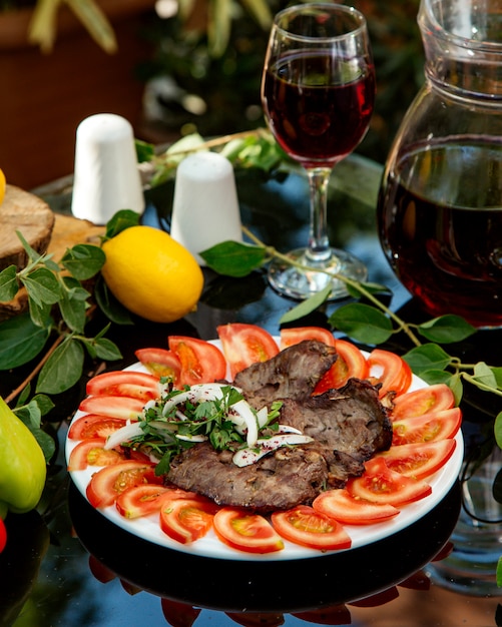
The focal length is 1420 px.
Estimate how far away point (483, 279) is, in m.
1.049
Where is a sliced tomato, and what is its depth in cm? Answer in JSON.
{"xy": [353, 508], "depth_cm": 86.6}
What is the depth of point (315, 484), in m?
0.883
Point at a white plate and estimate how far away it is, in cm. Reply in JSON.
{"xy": [291, 548], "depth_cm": 84.8}
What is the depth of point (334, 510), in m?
0.866
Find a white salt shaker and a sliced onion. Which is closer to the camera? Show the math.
White salt shaker: pixel (204, 203), depth ≈ 118.1 cm
Sliced onion: pixel (267, 448), depth ≈ 90.5 cm
Comparison: 90.5 < 118.1
Closer to the camera: sliced onion
